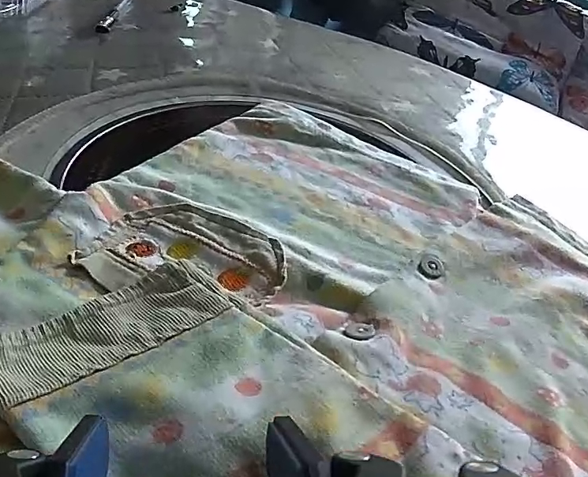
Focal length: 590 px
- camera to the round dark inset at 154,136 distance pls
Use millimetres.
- Around 357 millimetres.
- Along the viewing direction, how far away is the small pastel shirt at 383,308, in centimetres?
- Around 25.2 centimetres.
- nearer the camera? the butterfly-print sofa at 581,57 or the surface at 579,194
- The surface at 579,194.
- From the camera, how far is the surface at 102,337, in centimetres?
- Around 19.8 centimetres.
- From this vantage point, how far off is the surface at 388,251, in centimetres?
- Around 29.8 centimetres.
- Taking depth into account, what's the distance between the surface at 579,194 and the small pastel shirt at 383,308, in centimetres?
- Around 24.6 centimetres.
